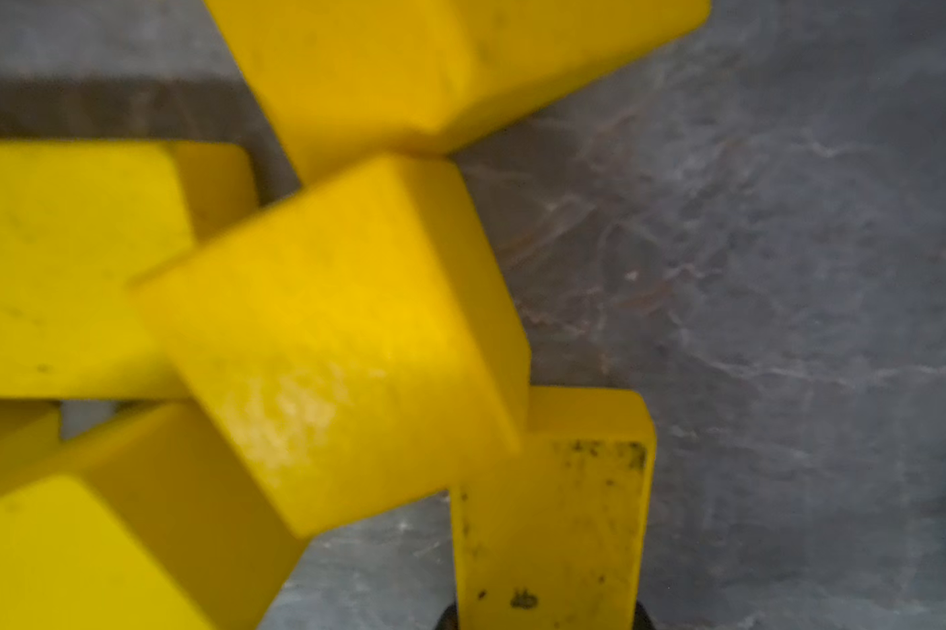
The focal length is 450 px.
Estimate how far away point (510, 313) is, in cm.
6.7
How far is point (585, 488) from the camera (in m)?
0.07
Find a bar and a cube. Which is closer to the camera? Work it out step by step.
Bar: at (551, 530), depth: about 7.2 cm
Cube: at (334, 348), depth: about 4.3 cm
Comparison: 4.3 < 7.2
Closer: cube
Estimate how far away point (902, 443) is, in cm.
8.0
